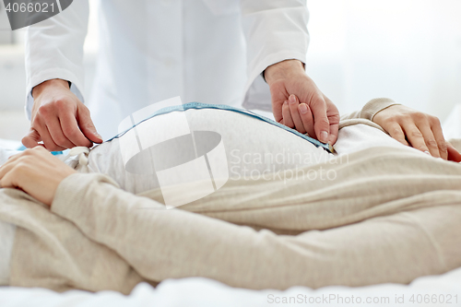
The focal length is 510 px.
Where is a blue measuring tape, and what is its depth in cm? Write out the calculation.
Pixel: (232, 110)
Opposite edges: (109, 139), (332, 147)
Apparent span = √((332 - 109)² + (147 - 139)²) = 223 px
Real span ≈ 33.0 cm
Depth = focal length × real span / apparent span = 510 × 33.0 / 223 = 75.5 cm
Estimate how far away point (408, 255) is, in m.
0.574
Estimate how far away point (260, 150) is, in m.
0.683
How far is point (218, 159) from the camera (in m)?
0.673
